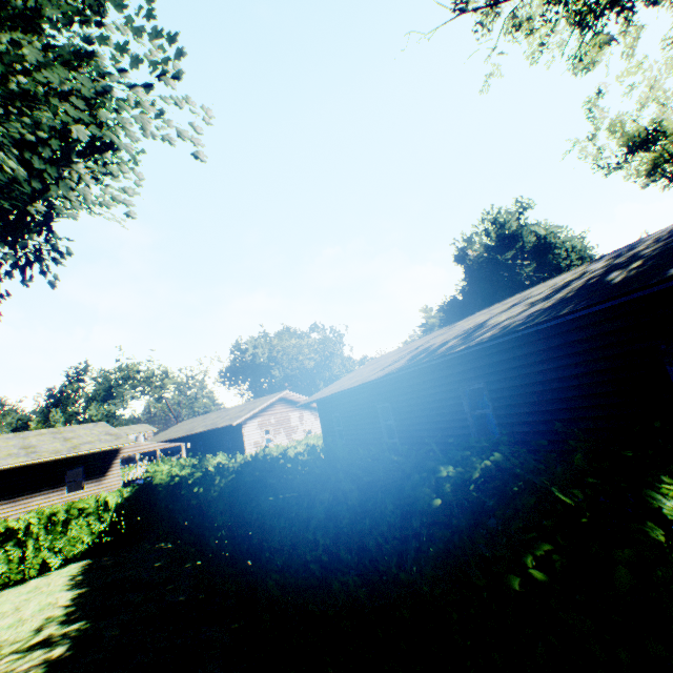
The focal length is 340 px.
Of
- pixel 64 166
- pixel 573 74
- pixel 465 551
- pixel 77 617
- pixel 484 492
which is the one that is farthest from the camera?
pixel 573 74

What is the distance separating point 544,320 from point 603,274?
9.02 ft

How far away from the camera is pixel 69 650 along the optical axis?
690 centimetres

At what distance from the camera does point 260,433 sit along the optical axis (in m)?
30.1

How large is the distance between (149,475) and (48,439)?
14.1m

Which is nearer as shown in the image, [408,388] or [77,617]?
[77,617]

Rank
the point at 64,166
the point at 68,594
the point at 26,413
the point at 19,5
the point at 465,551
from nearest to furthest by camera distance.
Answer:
the point at 465,551
the point at 19,5
the point at 68,594
the point at 64,166
the point at 26,413

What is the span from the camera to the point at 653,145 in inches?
888

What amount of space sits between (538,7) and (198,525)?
2209 cm

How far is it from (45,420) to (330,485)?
101m

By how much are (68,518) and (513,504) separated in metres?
17.3

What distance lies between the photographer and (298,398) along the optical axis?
1367 inches

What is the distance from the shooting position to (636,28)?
611 inches

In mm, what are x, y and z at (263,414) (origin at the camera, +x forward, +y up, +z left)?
(30922, -7199, 6716)

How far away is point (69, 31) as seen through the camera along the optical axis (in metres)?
11.0

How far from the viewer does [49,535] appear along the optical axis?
12695mm

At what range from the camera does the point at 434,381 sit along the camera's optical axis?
11352 millimetres

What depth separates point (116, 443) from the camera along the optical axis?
912 inches

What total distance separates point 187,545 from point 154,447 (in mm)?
20453

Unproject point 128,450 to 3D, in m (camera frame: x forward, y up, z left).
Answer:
(24.42, -8.28, 15.07)

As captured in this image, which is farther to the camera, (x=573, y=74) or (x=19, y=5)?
(x=573, y=74)

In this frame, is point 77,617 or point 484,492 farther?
point 77,617

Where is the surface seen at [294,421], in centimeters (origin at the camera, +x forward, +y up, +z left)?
(3350, -843, 414)
